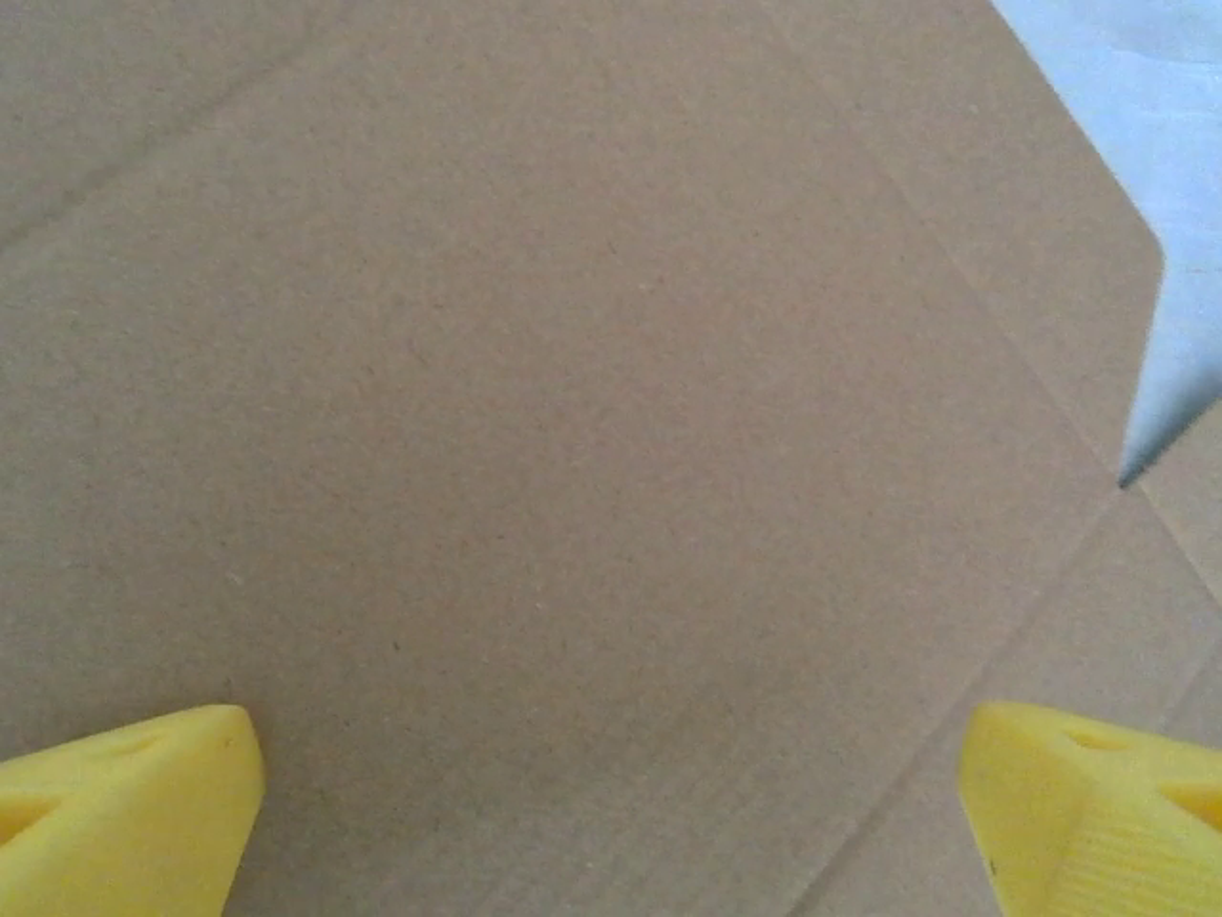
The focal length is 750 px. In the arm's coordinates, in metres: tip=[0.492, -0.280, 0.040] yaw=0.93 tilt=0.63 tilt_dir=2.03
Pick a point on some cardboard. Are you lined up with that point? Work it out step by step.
Cardboard: pixel (558, 409)
Spot straight below the gripper: (572, 716)
Gap right in the image ~ -0.003 m
Gap up in the image ~ 0.044 m
Image right, in the arm's axes = (cos(yaw), sin(yaw)) = (cos(0.93), sin(0.93)) = (0.598, 0.802)
Image up, in the arm's axes = (-sin(yaw), cos(yaw)) = (-0.802, 0.598)
Move = gap right * image right + gap up * image up = -0.003 * (0.598, 0.802) + 0.044 * (-0.802, 0.598) = (-0.037, 0.024) m
Goal = tip + move = (0.492, -0.280) + (-0.037, 0.024) = (0.455, -0.256) m
Distance to move = sqrt((-0.037)**2 + 0.024**2) = 0.044 m
Lined up (within 0.02 m)? 0.044 >= 0.02, so no
